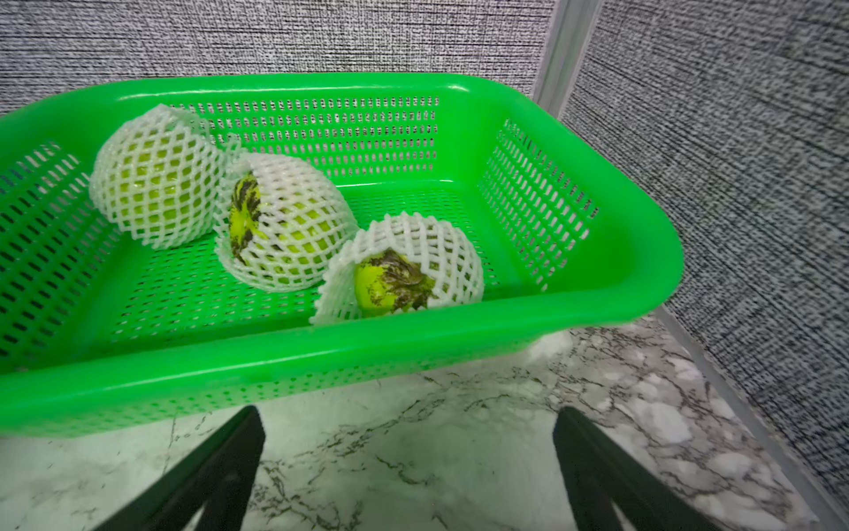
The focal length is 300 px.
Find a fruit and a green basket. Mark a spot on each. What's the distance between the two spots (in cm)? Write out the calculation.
Fruit: at (393, 286), depth ~ 15.9 cm
Green basket: at (139, 338), depth ~ 19.4 cm
Gap across the image ~ 17.2 cm
Depth gap = 19.4 - 15.9 = 3.5 cm
Straight-line distance = sqrt(gap across the image**2 + depth gap**2) = sqrt(17.2**2 + 3.5**2) = 17.6 cm
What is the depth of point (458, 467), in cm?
16.0
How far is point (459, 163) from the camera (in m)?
0.305
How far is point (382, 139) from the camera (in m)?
0.283
